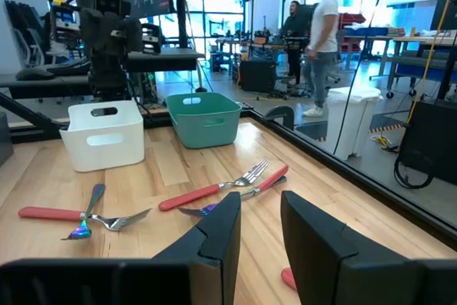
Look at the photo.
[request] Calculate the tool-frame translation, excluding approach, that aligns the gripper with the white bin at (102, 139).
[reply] The sideways and vertical offset from the gripper's axis to the white bin at (102, 139) is 24.6 centimeters left and 8.7 centimeters down.
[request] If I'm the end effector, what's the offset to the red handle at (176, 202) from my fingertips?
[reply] In gripper coordinates, the offset from the fingertips to the red handle at (176, 202) is 10.0 centimeters left, 14.9 centimeters down and 25.2 centimeters forward.
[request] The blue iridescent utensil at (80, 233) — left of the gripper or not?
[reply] yes
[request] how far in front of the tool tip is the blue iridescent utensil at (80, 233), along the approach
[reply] Counting only the direction the gripper points, the blue iridescent utensil at (80, 233) is ahead of the jaw tips by 17.2 centimeters.
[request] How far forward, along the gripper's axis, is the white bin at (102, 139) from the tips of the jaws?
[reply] Along where the gripper points, the separation between its tips and the white bin at (102, 139) is 35.8 centimeters.
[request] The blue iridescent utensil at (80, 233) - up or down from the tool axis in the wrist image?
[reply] For the jaws to point directly at the blue iridescent utensil at (80, 233), the camera frame direction is down.
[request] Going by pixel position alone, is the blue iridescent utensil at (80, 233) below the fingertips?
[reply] Yes.
